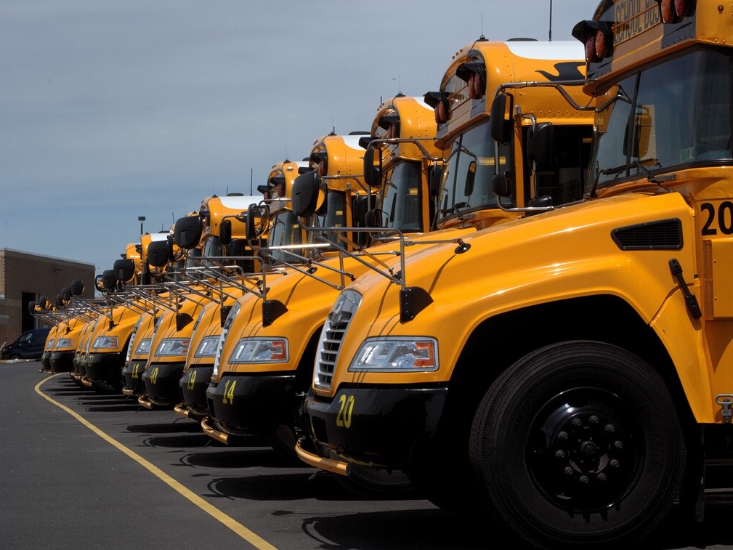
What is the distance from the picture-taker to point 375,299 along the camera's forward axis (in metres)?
6.46

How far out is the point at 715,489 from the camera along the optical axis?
28.4ft

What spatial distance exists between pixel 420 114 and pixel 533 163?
2763 millimetres

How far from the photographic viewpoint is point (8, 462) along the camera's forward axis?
458 inches

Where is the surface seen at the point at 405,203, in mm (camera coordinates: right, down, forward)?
(331, -612, 10748)

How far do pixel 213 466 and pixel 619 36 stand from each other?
5.67 metres

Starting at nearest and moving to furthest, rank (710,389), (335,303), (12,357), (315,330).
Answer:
(710,389)
(335,303)
(315,330)
(12,357)

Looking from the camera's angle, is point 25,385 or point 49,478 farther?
point 25,385

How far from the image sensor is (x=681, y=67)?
6441 mm

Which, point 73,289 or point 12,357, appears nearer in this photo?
point 73,289

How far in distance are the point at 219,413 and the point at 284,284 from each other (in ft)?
3.48

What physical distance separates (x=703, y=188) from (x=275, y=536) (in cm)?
304

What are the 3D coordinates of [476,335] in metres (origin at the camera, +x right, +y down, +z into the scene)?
(0.54, 0.30, 6.12)

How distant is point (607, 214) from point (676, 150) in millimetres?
531

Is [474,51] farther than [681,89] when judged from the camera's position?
Yes

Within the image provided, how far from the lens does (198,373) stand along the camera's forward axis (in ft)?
34.9

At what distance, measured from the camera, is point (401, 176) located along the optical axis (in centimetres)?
1088

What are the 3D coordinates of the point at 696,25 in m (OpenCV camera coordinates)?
(1.66, -1.26, 6.29)

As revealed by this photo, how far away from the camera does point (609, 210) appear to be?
6.24 meters

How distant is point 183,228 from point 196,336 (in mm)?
2409

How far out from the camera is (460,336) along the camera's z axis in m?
5.97

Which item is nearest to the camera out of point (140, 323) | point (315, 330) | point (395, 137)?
point (315, 330)

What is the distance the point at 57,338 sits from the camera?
26.9 m
